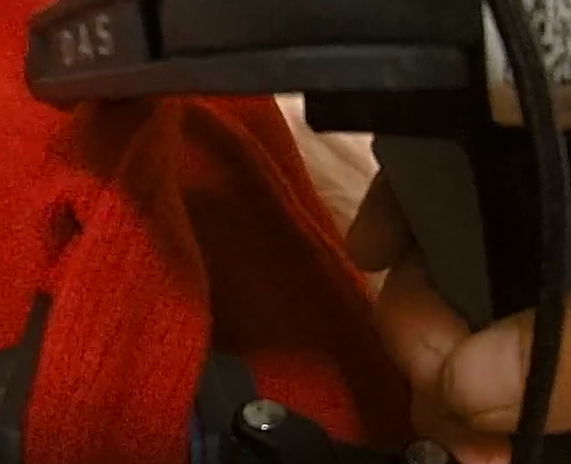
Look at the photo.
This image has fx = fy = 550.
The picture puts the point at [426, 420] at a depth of 12 centimeters.
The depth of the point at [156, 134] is 12 centimeters.
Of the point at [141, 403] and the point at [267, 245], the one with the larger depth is the point at [267, 245].
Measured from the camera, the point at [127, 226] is 10 centimeters away.
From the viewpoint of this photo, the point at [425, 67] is 7 centimeters away.
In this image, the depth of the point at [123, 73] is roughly 8 centimeters.
